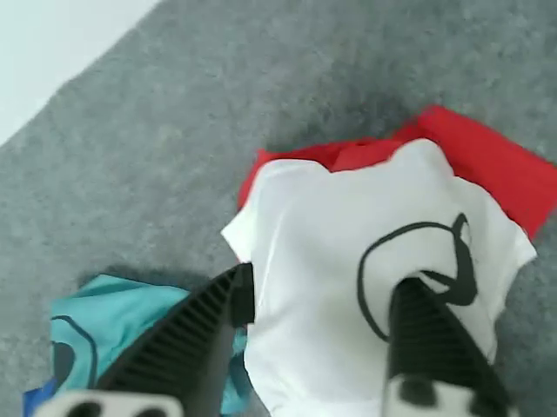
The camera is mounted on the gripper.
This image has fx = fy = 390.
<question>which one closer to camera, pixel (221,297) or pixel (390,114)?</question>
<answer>Pixel (221,297)</answer>
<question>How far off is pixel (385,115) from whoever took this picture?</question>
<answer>0.308 m</answer>
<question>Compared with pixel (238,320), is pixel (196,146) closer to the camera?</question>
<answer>No</answer>
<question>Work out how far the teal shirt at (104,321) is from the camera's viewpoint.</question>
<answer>0.311 m</answer>
